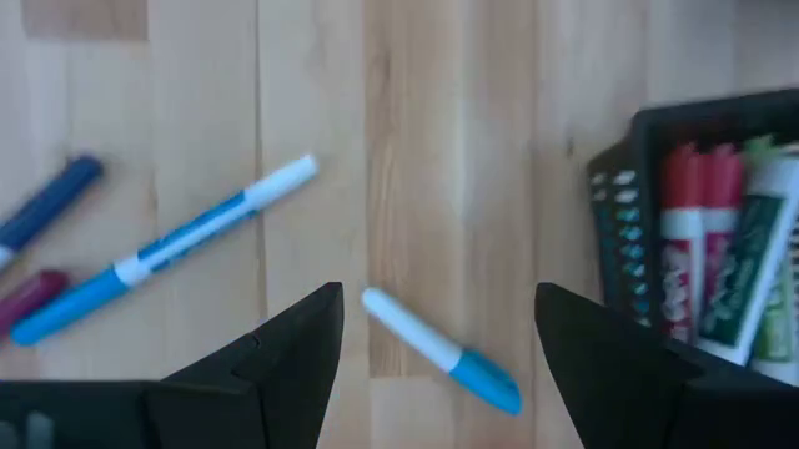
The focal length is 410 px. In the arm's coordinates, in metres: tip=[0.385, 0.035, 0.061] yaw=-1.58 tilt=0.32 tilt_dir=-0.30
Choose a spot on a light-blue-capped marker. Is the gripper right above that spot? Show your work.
Light-blue-capped marker: at (440, 348)
Where the gripper would land: (408, 258)
Gap right in the image: about 0.013 m
Gap up in the image: about -0.039 m
Image right, in the arm's axes = (cos(yaw), sin(yaw)) = (cos(-1.58), sin(-1.58)) = (-0.009, -1.000)
Image up, in the arm's axes = (-sin(yaw), cos(yaw)) = (1.000, -0.009)
Move = gap right * image right + gap up * image up = 0.013 * (-0.009, -1.000) + (-0.039) * (1.000, -0.009) = (-0.039, -0.013) m
New position = tip + move = (0.385, 0.035) + (-0.039, -0.013) = (0.346, 0.022) m
Distance to move = sqrt((-0.039)^2 + (-0.013)^2) = 0.041 m
Lined up (within 0.02 m)? 0.041 >= 0.02, so no
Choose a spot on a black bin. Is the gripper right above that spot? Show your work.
Black bin: at (618, 225)
Where the gripper would land: (408, 258)
Gap right in the image: about 0.082 m
Gap up in the image: about 0.016 m
Image right, in the arm's axes = (cos(yaw), sin(yaw)) = (cos(-1.58), sin(-1.58)) = (-0.009, -1.000)
Image up, in the arm's axes = (-sin(yaw), cos(yaw)) = (1.000, -0.009)
Move = gap right * image right + gap up * image up = 0.082 * (-0.009, -1.000) + 0.016 * (1.000, -0.009) = (0.015, -0.082) m
New position = tip + move = (0.385, 0.035) + (0.015, -0.082) = (0.400, -0.047) m
Distance to move = sqrt(0.015^2 + (-0.082)^2) = 0.083 m
Lined up (within 0.02 m)? 0.083 >= 0.02, so no
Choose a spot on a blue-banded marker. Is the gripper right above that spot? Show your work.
Blue-banded marker: at (162, 250)
Where the gripper would land: (408, 258)
Gap right in the image: about -0.099 m
Gap up in the image: about 0.005 m
Image right, in the arm's axes = (cos(yaw), sin(yaw)) = (cos(-1.58), sin(-1.58)) = (-0.009, -1.000)
Image up, in the arm's axes = (-sin(yaw), cos(yaw)) = (1.000, -0.009)
Move = gap right * image right + gap up * image up = -0.099 * (-0.009, -1.000) + 0.005 * (1.000, -0.009) = (0.006, 0.099) m
New position = tip + move = (0.385, 0.035) + (0.006, 0.099) = (0.391, 0.134) m
Distance to move = sqrt(0.006^2 + 0.099^2) = 0.099 m
Lined up (within 0.02 m)? 0.099 >= 0.02, so no
